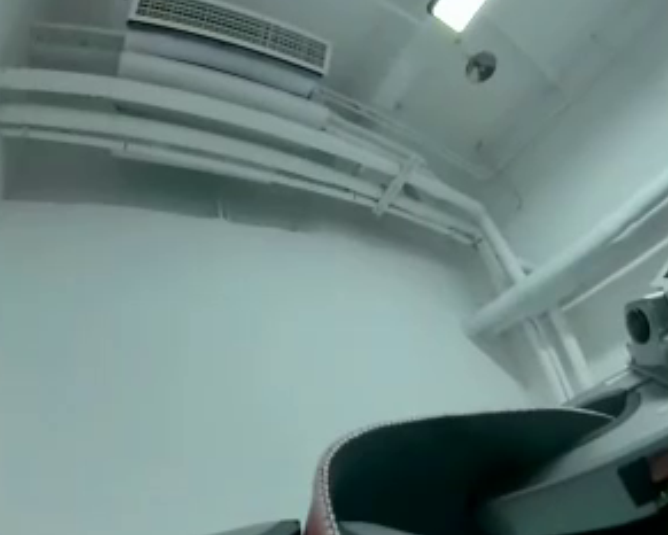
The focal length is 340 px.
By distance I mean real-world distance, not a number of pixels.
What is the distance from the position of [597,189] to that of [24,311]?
277.0 cm

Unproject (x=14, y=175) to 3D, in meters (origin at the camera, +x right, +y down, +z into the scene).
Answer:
(-1.475, -0.519, 1.274)

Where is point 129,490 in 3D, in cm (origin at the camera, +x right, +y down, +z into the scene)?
(-60.6, 64.0, 77.4)

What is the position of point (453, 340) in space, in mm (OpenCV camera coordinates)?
(772, 451, 2142)

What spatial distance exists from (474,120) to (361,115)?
3.314 ft

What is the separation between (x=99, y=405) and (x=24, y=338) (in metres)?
0.36

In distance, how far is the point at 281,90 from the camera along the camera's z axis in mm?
1757

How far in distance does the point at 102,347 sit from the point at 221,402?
475 millimetres

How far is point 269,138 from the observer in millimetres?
1813

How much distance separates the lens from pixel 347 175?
2101 millimetres

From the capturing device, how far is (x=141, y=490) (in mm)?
794

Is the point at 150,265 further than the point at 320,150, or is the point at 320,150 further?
the point at 320,150

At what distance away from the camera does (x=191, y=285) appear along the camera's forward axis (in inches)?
55.51

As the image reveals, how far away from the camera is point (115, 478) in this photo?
2.538 feet

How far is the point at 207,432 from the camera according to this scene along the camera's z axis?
1.04 m

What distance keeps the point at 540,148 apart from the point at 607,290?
1.08 meters

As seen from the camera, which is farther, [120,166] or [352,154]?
[352,154]

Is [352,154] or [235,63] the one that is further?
[352,154]

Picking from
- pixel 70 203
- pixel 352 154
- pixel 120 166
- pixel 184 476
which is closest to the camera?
pixel 184 476

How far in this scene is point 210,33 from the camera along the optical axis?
1.46 metres

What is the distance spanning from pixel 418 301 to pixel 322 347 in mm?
902

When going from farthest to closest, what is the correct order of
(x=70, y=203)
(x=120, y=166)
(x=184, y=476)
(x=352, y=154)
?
(x=352, y=154) > (x=120, y=166) > (x=70, y=203) > (x=184, y=476)

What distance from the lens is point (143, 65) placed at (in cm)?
132.3
